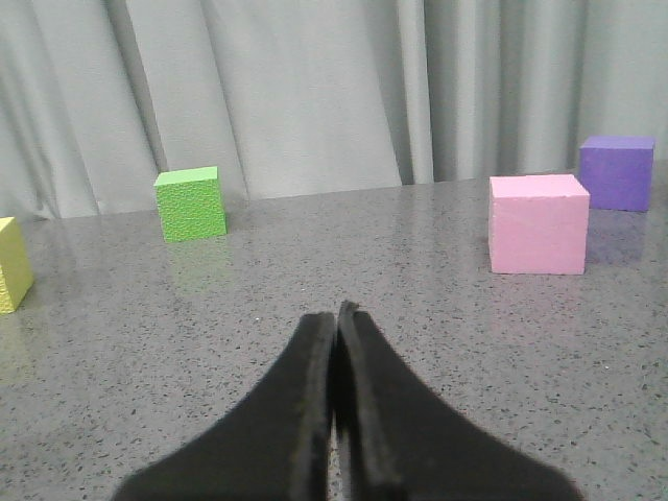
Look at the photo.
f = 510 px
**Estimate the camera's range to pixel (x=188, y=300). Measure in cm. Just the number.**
38.7

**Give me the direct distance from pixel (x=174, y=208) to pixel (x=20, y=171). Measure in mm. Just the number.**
257

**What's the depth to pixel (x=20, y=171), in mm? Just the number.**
625

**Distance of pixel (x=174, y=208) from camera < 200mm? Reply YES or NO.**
NO.

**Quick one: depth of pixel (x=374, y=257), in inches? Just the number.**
17.1

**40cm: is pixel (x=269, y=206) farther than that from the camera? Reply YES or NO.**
YES.

